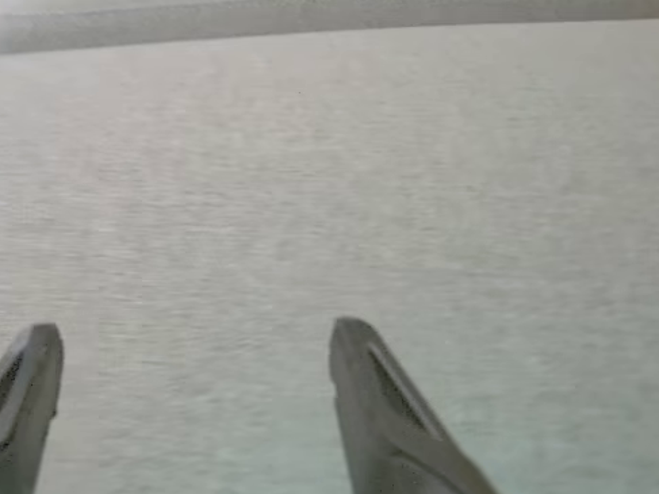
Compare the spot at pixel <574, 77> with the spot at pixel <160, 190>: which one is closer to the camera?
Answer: spot at pixel <160, 190>
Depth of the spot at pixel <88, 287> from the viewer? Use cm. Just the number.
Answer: 19.8
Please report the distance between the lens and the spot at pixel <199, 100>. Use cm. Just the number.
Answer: 29.1
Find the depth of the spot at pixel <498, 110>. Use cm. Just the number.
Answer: 28.4
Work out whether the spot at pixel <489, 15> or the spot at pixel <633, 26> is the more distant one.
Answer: spot at pixel <489, 15>
